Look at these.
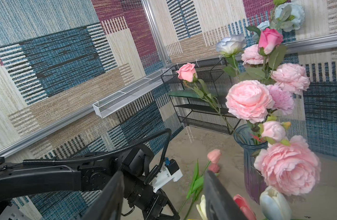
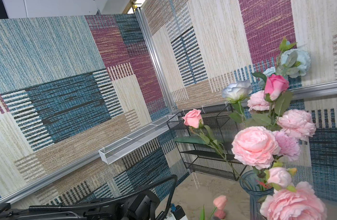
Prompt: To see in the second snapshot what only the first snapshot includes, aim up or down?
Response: Down.

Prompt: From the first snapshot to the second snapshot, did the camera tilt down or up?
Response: Up.

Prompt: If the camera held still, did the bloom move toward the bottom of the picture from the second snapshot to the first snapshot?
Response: No.

